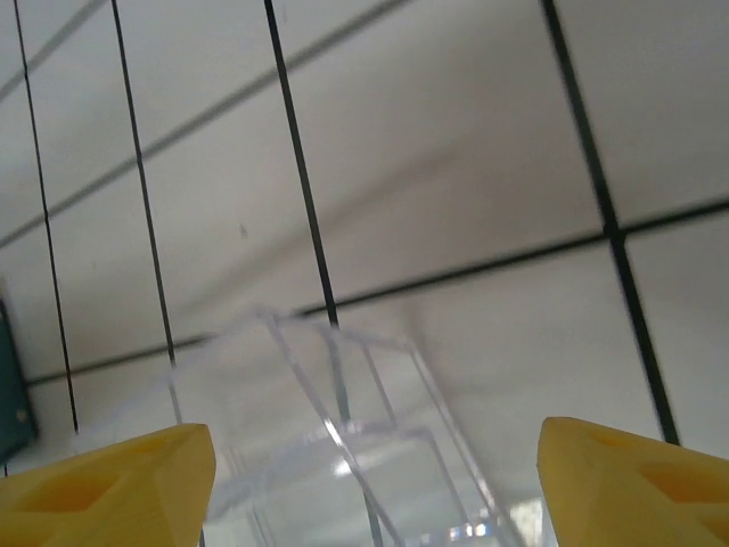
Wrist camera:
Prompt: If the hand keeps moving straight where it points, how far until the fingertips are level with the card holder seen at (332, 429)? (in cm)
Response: 6.3

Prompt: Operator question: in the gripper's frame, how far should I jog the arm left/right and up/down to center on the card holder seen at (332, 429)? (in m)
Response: left by 0.015, down by 0.059

